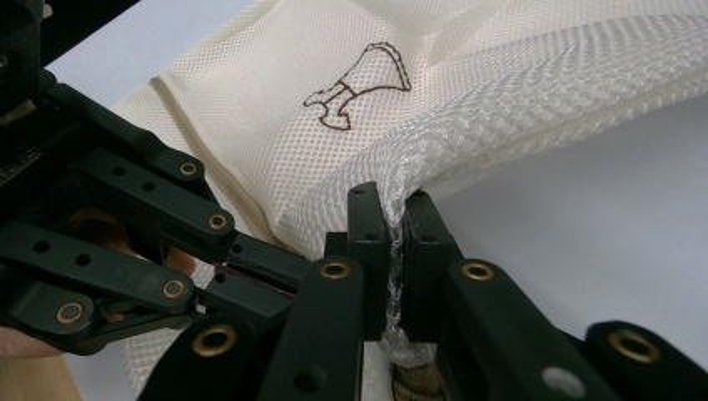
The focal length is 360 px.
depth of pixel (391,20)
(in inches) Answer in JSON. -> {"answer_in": 11.9}
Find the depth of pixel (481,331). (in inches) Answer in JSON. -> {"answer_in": 2.3}
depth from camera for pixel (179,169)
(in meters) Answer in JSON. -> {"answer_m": 0.138}
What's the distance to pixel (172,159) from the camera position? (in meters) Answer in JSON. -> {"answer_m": 0.140}
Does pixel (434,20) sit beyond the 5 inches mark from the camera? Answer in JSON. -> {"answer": true}
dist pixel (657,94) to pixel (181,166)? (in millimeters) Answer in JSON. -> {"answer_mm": 171}
